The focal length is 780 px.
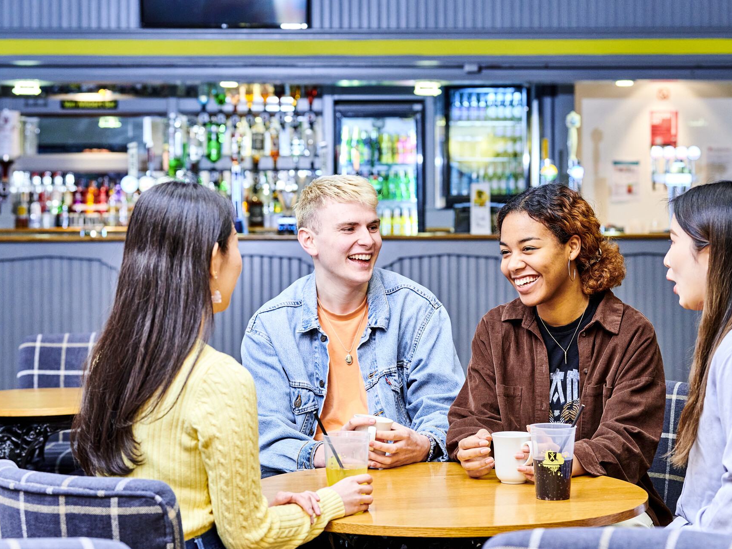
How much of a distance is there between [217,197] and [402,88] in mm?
6063

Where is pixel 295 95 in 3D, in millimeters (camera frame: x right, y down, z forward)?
(-641, -1623, 7074)

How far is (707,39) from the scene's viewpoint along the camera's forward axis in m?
5.88

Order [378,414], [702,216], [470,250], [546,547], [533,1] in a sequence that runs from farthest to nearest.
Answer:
1. [533,1]
2. [470,250]
3. [378,414]
4. [702,216]
5. [546,547]

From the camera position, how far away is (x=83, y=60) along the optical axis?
5.85m

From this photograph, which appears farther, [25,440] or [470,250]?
[470,250]

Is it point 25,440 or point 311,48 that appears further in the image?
point 311,48

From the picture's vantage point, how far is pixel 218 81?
588 cm

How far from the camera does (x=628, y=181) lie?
756 cm

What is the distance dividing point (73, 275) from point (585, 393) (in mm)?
4000

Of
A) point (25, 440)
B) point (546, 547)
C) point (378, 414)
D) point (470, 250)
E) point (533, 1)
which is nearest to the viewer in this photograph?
point (546, 547)

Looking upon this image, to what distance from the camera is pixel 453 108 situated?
7475 mm

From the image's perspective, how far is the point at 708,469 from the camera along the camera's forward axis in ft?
5.08

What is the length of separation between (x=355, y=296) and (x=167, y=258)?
1.01 metres

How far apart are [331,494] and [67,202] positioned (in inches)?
271

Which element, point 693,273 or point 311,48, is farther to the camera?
point 311,48

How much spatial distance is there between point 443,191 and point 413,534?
20.6ft

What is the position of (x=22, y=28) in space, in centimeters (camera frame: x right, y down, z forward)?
(-260, -187, 594)

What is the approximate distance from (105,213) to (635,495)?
269 inches

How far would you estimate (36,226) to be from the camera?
24.6 ft

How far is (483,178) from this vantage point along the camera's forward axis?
7.51 metres

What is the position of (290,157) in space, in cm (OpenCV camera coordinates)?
(-70, -109, 730)

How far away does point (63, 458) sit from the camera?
306 centimetres
